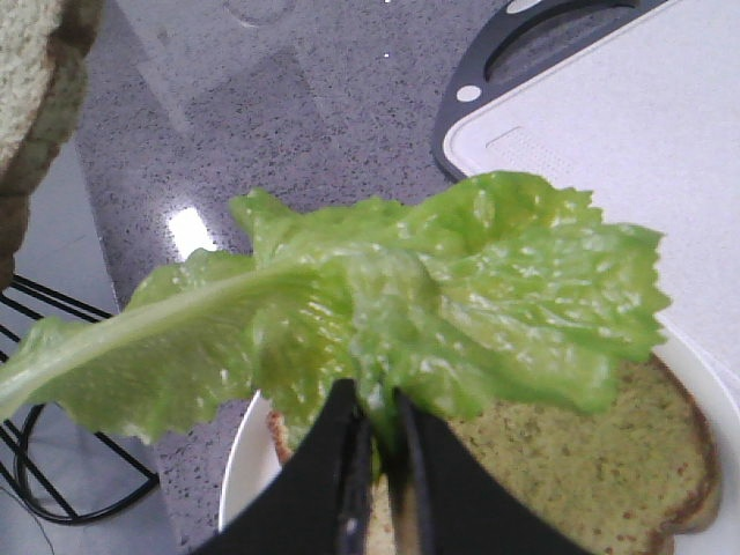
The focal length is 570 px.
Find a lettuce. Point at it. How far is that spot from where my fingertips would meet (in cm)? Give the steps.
Where the fingertips would meet: at (381, 420), depth ≈ 11.7 cm
Lettuce: at (474, 295), depth ≈ 11.6 cm
Forward = object depth − fingertip depth = 11.6 − 11.7 = -0.1 cm
Right of the fingertips ≈ 1.9 cm
Down from the fingertips ≈ -2.6 cm
Distance = √(forward² + right² + down²) = √((-0.1)² + 1.9² + (-2.6)²) = 3.2 cm
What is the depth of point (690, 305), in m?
0.234
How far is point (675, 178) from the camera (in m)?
0.281
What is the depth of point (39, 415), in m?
1.327
